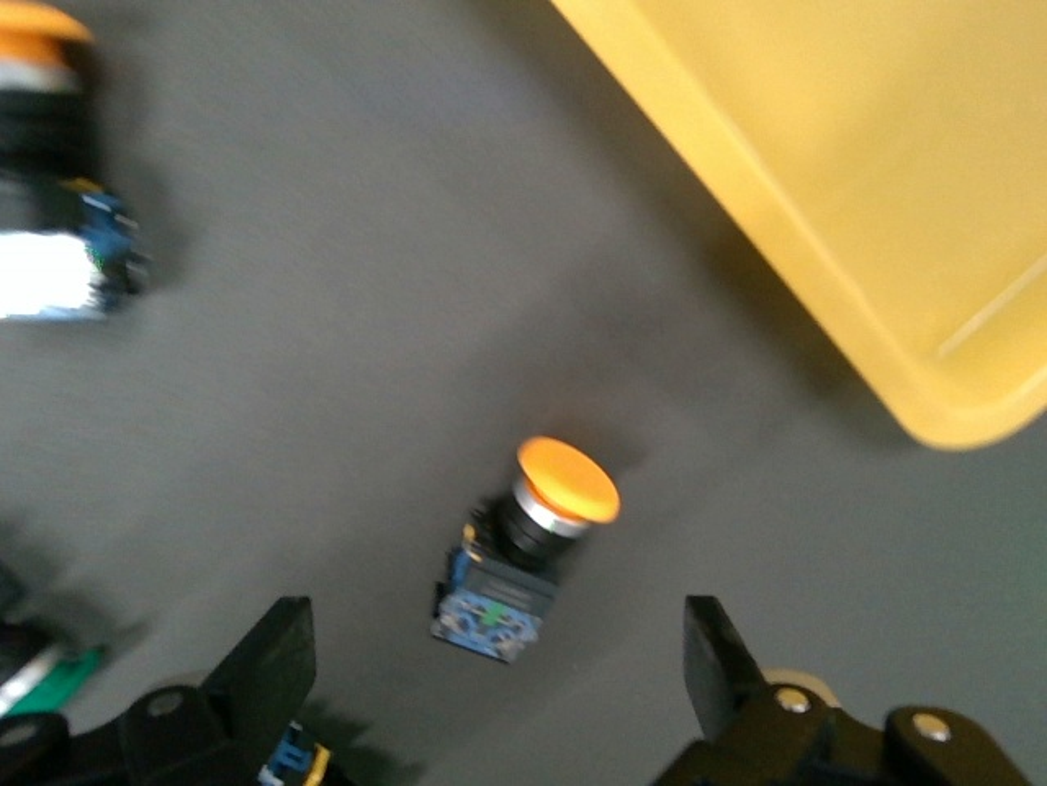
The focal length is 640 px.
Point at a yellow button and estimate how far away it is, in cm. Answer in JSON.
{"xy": [568, 482], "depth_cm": 20.1}
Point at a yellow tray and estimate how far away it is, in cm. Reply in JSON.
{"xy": [867, 135], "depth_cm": 20.8}
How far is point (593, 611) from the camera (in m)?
0.26
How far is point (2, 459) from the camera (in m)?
0.21
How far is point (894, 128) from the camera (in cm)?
20.9
